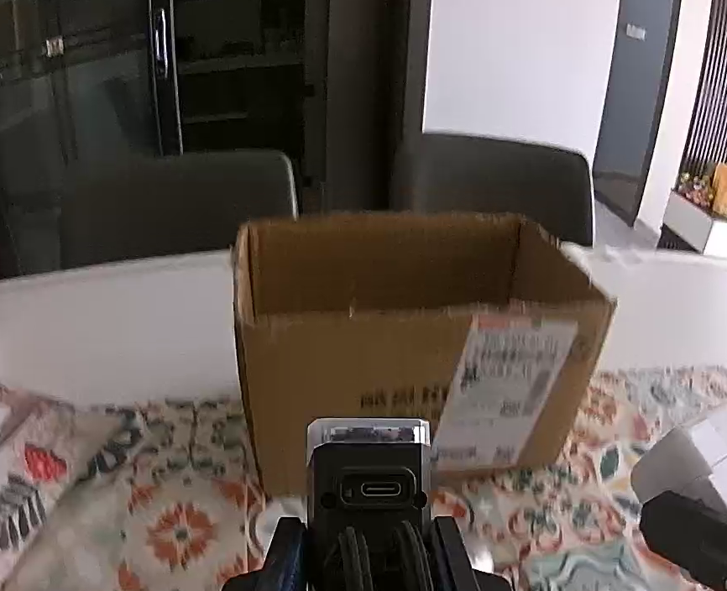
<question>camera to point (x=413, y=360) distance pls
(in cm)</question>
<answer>29.6 cm</answer>
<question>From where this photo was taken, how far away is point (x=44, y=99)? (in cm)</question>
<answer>132.4 cm</answer>
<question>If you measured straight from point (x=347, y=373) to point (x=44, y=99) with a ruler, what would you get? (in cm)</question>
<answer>158.8 cm</answer>
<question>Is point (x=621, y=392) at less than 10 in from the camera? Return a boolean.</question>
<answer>false</answer>
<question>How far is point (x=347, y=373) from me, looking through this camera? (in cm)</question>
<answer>29.4 cm</answer>
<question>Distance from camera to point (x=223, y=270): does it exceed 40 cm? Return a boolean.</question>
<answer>true</answer>
